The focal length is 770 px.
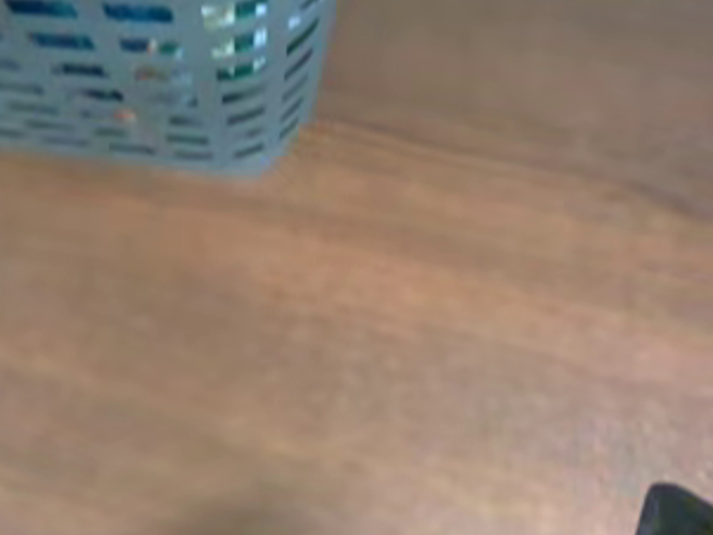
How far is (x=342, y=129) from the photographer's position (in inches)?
18.02

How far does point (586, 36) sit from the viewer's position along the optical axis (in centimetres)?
48.5

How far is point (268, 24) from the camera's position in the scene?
0.896 feet

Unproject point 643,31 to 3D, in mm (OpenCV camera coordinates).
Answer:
(172, -144, 488)

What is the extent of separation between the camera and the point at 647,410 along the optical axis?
41.5 cm

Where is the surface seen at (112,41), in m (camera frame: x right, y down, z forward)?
(-0.092, -0.085, 0.277)

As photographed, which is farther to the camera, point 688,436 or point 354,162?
point 354,162

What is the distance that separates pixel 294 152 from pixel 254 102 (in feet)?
0.379

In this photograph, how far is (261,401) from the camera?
15.96 inches

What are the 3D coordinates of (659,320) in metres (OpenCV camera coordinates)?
(0.158, 0.028, 0.431)

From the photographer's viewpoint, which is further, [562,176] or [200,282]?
[562,176]

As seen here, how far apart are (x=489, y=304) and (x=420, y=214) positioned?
0.205 feet

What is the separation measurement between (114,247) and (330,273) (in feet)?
0.407

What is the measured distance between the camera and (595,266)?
0.438 meters

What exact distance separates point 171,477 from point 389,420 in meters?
0.116

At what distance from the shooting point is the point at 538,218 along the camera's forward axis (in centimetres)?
44.6

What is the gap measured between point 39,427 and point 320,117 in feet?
0.782

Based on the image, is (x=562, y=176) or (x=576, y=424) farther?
(x=562, y=176)

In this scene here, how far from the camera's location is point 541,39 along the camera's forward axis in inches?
19.02

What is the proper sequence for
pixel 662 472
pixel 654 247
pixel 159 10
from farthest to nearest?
pixel 654 247
pixel 662 472
pixel 159 10

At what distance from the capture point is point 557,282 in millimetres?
434

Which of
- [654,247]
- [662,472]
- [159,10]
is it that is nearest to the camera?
[159,10]

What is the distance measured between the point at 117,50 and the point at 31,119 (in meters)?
0.118
